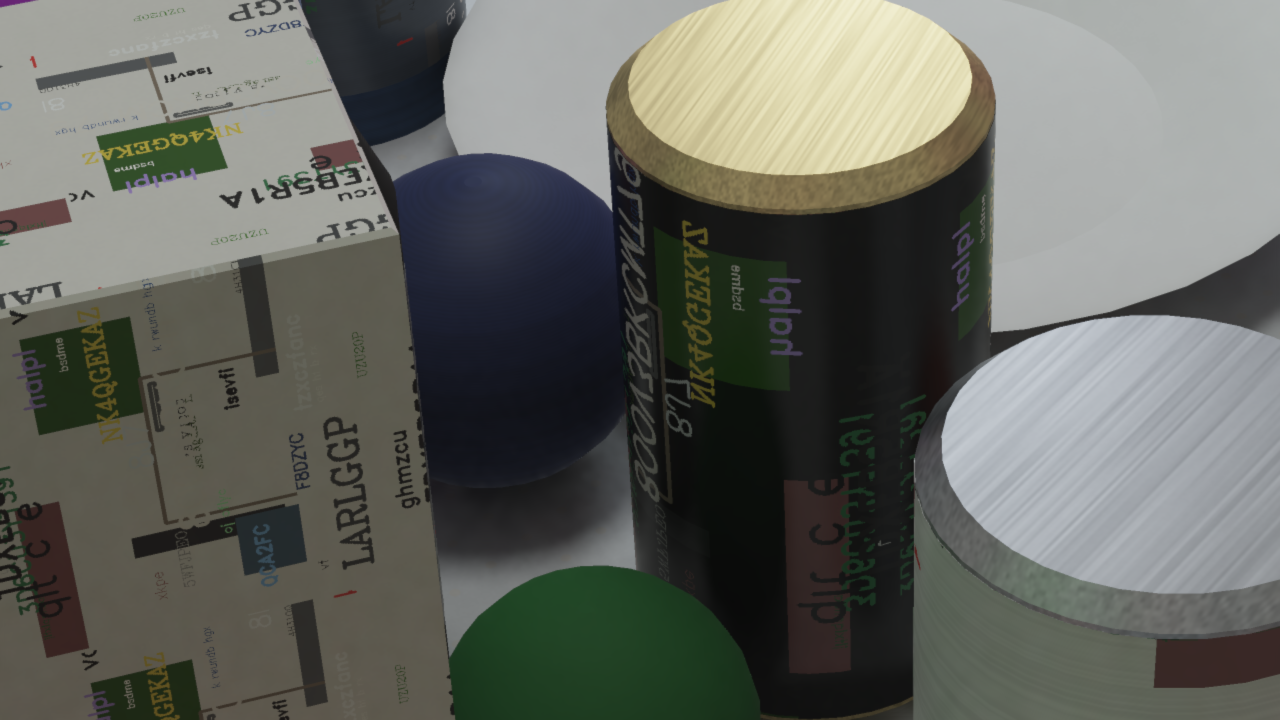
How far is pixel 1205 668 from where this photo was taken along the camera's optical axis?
45.4 cm

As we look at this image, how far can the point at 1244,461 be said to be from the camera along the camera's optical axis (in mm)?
474

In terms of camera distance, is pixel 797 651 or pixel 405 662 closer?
pixel 405 662

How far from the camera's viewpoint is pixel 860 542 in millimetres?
561

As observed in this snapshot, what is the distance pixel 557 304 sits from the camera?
61.1cm

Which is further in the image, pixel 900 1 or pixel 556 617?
pixel 900 1

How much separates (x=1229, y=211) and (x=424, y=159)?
0.614 feet

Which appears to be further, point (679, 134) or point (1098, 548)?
point (679, 134)

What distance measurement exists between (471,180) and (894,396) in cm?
11.5

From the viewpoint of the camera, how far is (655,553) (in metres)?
0.583

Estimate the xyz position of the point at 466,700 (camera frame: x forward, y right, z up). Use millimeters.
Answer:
(536, -29, -57)

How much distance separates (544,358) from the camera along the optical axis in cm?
61.0

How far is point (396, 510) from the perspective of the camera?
0.436m

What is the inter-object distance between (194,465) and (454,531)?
221 mm

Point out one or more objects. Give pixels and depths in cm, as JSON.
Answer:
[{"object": "ball", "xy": [510, 317], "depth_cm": 60.8}]

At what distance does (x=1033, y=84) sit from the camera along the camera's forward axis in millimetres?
754

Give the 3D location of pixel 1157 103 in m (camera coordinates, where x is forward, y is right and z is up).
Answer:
(0.745, 0.120, 0.060)

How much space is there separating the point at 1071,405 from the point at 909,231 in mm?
53
